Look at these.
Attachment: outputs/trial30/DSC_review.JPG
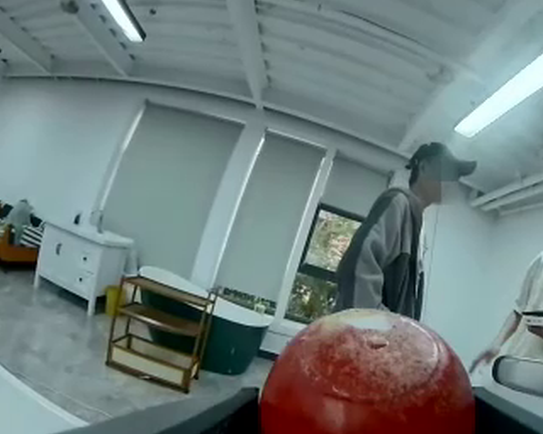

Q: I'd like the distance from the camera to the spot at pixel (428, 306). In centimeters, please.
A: About 242 cm from the camera.
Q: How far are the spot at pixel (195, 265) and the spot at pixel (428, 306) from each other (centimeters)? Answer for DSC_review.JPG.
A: Just about 271 cm.
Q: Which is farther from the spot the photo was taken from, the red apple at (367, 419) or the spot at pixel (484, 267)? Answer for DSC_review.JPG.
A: The spot at pixel (484, 267) is deeper.
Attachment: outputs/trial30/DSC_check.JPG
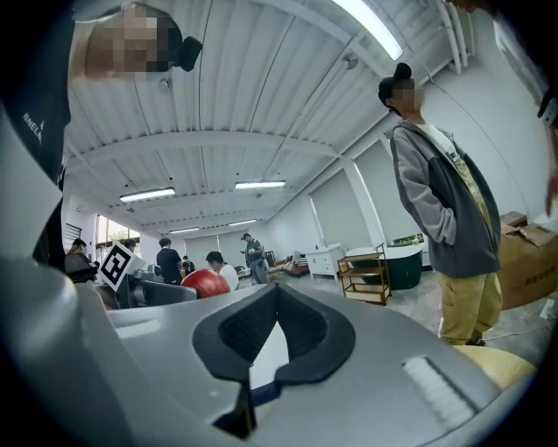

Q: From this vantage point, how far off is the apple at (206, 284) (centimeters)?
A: The apple at (206, 284) sits about 17 cm away.
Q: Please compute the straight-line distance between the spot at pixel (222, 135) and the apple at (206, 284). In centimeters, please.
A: I get 207 cm.
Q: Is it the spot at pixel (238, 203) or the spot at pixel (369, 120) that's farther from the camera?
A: the spot at pixel (238, 203)
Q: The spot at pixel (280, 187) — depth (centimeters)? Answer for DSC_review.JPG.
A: 311 cm.
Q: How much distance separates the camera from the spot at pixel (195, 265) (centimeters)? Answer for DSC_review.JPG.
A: I'd estimate 295 cm.
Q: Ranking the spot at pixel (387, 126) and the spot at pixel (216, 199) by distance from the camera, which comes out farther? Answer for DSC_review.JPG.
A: Farther: the spot at pixel (216, 199)
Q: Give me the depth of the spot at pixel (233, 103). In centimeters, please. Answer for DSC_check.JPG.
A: Roughly 122 cm.
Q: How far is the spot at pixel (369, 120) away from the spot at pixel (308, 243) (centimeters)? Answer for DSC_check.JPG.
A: Roughly 362 cm in a straight line.
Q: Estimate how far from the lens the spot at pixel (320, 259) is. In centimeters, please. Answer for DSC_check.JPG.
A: The depth is 322 cm.
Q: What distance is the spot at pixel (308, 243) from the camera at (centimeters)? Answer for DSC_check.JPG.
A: It's 427 cm away.
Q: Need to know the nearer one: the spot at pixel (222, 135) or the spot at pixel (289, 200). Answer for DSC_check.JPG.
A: I'd say the spot at pixel (222, 135).
